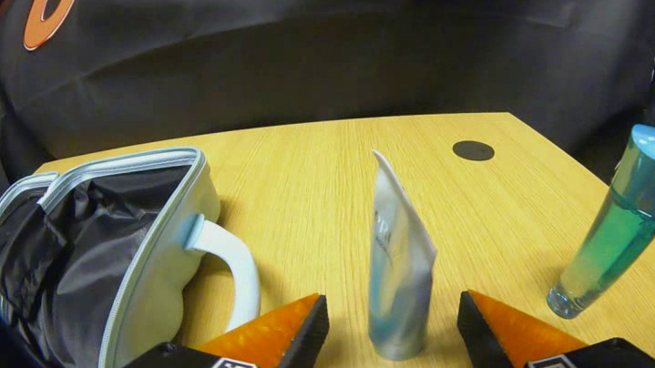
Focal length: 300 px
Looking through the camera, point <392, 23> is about three hundred thirty-two millimetres away.
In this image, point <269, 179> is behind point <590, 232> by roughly two hundred sixteen millimetres.
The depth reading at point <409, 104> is four hundred eleven millimetres.
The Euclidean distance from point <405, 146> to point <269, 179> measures one hundred seventy millimetres.
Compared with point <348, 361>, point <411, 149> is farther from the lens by one hundred ninety-three millimetres.
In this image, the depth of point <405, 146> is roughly three hundred forty-three millimetres.
